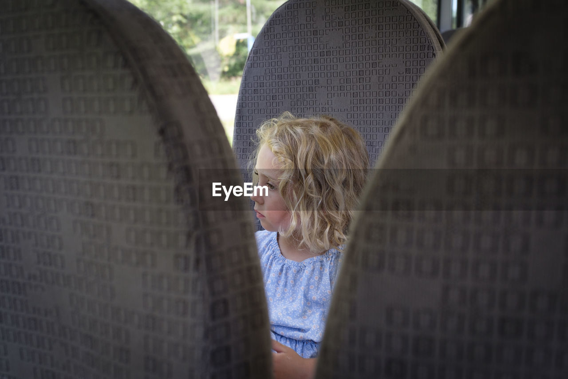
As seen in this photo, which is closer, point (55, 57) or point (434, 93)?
point (434, 93)

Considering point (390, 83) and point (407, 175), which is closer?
point (407, 175)

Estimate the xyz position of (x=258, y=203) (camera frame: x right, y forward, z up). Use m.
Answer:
(-0.06, 1.17, -0.03)

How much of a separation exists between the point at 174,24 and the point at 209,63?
383mm

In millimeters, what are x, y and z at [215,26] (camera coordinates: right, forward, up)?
(-581, 4324, 1381)

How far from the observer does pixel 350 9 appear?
1.00 meters

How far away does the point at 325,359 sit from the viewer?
34 centimetres

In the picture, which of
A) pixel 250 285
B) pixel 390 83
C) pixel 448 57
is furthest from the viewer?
pixel 390 83

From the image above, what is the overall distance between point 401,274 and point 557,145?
0.38ft

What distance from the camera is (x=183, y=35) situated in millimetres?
3801

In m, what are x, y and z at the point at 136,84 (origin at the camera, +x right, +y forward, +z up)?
(-0.10, 0.34, 0.07)

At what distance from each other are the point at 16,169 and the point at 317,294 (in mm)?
728

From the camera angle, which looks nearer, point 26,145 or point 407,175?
point 407,175

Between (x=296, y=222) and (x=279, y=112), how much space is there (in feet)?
0.80

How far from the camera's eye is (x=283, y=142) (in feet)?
3.67

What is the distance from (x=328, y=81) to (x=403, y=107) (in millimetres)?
167

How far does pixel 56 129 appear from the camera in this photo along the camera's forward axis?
1.28ft

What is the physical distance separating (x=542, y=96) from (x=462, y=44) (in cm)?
5

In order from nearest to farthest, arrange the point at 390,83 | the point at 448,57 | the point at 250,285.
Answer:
the point at 448,57 < the point at 250,285 < the point at 390,83

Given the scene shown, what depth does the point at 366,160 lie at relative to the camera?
43.9 inches

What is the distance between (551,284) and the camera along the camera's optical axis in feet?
0.97

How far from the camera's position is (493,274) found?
30 cm

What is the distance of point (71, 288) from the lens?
409mm
